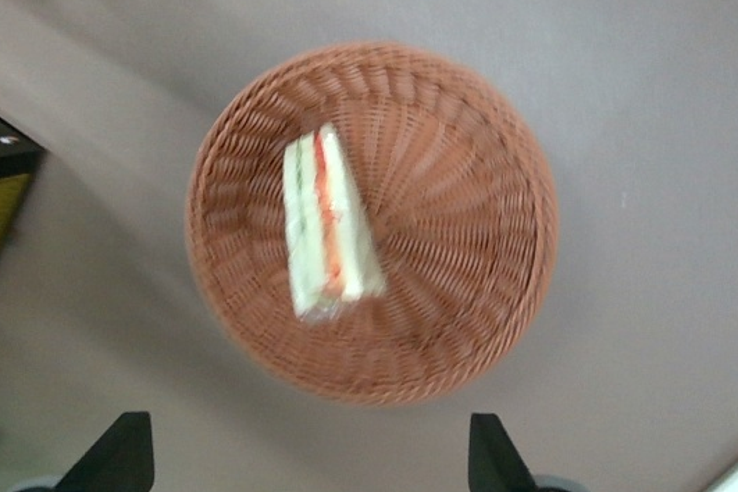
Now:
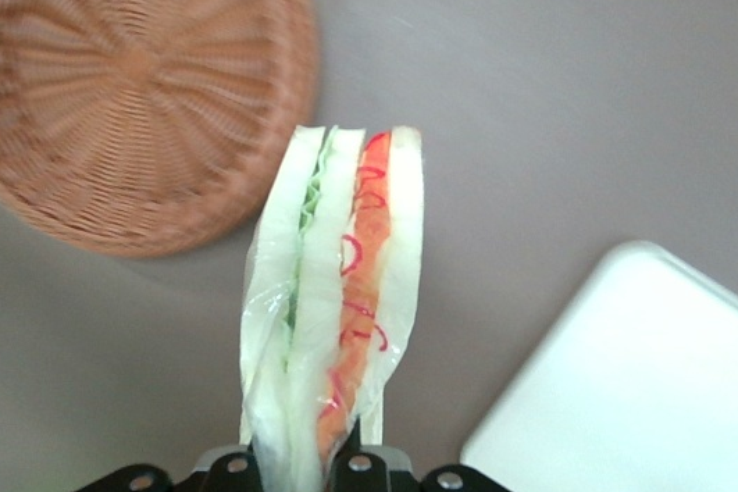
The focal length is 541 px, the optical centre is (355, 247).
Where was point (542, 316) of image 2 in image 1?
[723, 456]
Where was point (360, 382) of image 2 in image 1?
moved
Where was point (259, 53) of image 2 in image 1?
[486, 226]
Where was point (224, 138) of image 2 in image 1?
[444, 296]
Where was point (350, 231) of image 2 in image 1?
out of view
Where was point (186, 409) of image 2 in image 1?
out of view
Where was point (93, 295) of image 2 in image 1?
[302, 411]
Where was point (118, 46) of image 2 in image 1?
hidden
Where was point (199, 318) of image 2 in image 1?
[398, 437]
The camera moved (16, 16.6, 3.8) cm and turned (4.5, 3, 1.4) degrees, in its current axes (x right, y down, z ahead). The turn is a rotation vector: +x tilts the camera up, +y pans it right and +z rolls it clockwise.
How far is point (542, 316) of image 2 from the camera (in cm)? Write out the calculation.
Same point in image 1: (723, 456)
Lens distortion: small
Without the rotation = (723, 456) rotated by (-4.5, -3, -1.4) degrees = (700, 489)
Disparity in y = 489 − 316 = 173 px
Pixels from centre = 489 − 247 = 242 px
Depth = (focal length × move down − pixels from centre × move ahead) ÷ disparity = (541 × 16.6 − 242 × 3.8) ÷ 173 = (8980.6 − 919.6) ÷ 173 = 8061 ÷ 173 = 46.6 cm
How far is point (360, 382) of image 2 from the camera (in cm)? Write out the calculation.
Same point in image 1: it moved, so can't triangulate
Depth ≈ 13.1 cm
